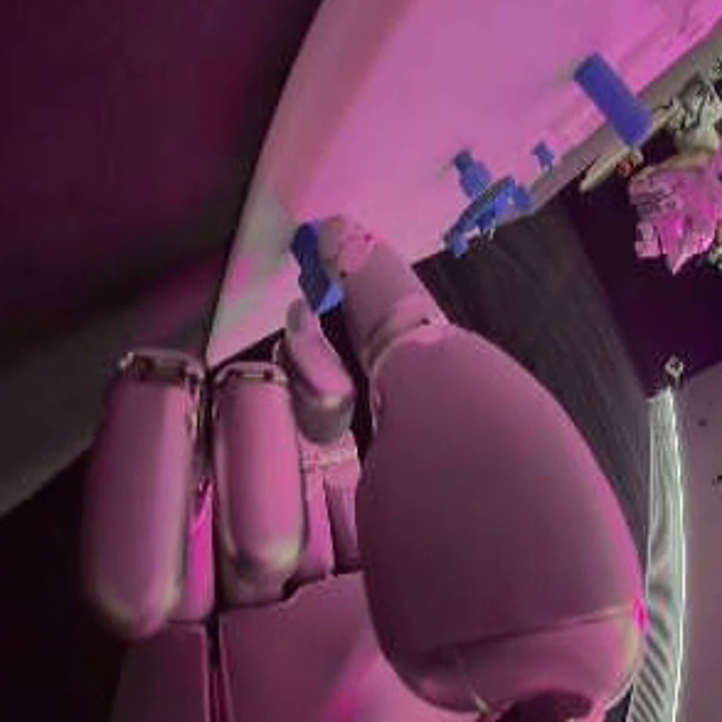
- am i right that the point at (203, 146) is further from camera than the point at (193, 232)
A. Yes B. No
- B
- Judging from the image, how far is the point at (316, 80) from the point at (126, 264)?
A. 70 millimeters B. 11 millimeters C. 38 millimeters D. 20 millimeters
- A
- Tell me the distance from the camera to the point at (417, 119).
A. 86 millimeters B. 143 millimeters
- A
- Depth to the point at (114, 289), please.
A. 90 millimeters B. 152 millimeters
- A
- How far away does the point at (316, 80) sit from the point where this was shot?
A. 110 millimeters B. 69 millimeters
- B
